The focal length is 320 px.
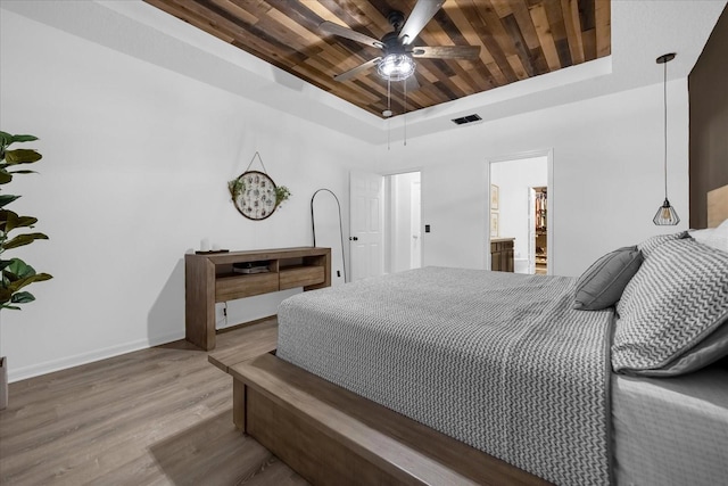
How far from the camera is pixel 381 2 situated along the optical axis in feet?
7.65

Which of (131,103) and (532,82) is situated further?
(532,82)

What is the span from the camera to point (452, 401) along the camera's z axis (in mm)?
1060

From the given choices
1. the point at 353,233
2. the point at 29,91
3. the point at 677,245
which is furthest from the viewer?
the point at 353,233

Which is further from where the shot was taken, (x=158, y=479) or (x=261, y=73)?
(x=261, y=73)

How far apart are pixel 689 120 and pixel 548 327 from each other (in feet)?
11.0

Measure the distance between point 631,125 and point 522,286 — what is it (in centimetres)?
268

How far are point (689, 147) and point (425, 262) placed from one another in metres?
3.08

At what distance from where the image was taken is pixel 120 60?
8.82ft

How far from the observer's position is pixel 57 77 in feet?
7.85

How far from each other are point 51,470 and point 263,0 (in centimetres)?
293

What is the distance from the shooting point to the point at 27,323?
2.28 m

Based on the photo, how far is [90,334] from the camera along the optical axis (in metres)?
2.55

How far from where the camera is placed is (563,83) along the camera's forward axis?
331cm

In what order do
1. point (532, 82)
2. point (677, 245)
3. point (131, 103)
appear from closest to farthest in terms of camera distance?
1. point (677, 245)
2. point (131, 103)
3. point (532, 82)

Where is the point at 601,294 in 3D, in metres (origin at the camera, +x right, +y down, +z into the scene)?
(1.03, 0.22, 1.39)

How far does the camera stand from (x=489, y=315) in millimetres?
1378

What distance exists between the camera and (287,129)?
4.05m

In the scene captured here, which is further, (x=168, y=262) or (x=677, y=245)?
(x=168, y=262)

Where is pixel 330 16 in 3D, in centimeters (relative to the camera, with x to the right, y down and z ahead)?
(-26, -175, 248)

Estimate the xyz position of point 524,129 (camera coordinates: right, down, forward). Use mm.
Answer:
(2019, -1427, 4035)

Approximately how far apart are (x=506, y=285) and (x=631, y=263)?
0.78 metres

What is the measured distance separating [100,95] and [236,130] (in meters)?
1.17
